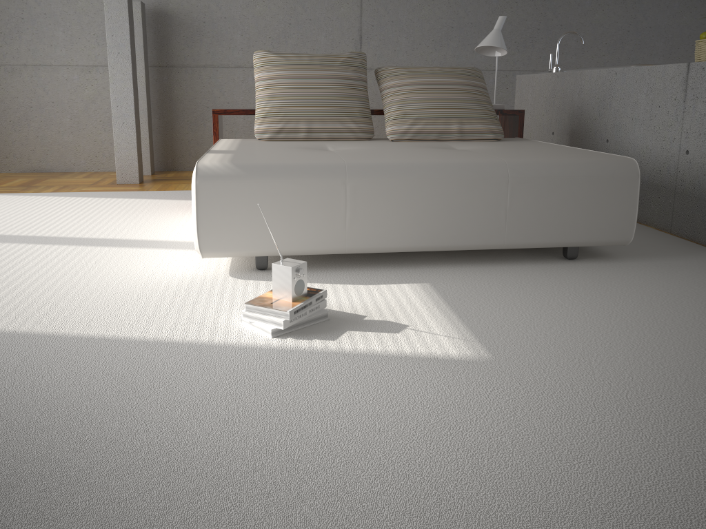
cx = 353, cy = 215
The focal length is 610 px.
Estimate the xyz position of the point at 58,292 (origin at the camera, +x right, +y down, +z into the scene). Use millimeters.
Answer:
(-1237, 322, 2557)

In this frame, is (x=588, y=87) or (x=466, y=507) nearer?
(x=466, y=507)

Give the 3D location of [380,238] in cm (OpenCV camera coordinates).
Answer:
(13, 11, 285)

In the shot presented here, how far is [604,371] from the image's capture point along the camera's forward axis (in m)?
1.85

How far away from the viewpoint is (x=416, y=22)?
660 cm

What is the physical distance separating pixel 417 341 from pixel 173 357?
802mm

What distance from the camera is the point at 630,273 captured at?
2.88m

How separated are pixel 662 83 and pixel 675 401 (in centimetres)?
268

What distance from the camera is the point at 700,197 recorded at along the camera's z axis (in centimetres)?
345

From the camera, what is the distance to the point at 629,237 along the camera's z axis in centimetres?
303

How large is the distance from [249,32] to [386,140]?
3028mm

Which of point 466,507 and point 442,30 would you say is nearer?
point 466,507

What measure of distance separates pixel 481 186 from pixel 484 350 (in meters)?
1.06

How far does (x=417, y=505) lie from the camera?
1247 millimetres

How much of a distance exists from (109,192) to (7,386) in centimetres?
360

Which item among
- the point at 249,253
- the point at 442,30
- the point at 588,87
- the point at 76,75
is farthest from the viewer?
the point at 442,30

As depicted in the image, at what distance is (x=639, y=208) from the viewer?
4.02 m

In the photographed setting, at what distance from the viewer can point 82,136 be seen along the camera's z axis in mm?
6353

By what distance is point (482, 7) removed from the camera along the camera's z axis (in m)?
6.66

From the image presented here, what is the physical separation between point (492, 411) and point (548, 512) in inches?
15.6

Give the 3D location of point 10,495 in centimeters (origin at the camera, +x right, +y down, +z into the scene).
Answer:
(-71, 58, 127)

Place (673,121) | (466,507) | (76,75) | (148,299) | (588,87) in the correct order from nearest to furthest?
1. (466,507)
2. (148,299)
3. (673,121)
4. (588,87)
5. (76,75)
